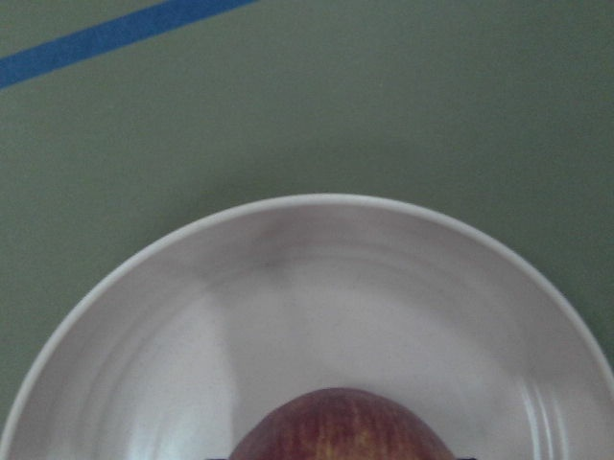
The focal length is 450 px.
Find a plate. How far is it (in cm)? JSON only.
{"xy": [275, 299], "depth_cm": 15.6}
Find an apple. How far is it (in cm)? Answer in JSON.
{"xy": [331, 424], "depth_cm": 12.3}
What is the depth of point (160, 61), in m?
0.161
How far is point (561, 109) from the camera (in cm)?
16.8
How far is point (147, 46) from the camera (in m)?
0.161
